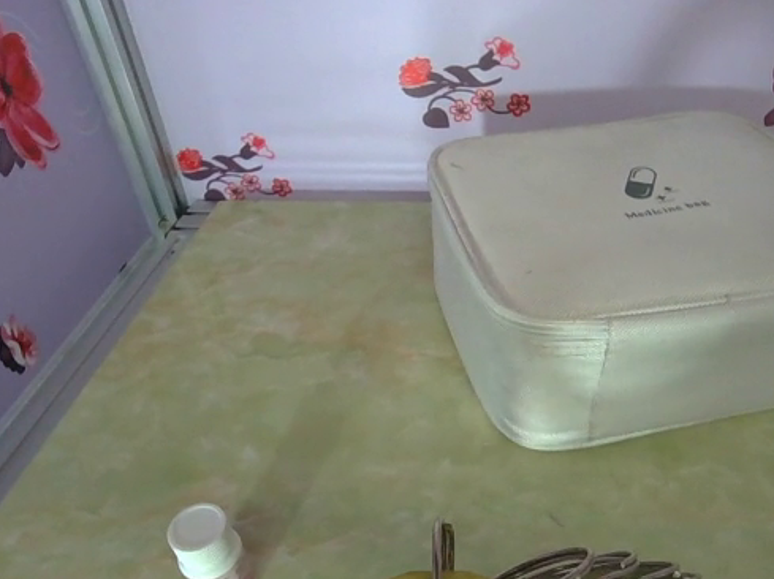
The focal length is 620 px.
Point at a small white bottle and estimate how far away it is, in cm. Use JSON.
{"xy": [206, 546], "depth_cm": 26.4}
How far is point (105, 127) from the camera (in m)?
0.56
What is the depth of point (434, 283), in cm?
45.8
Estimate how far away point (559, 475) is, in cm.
34.5
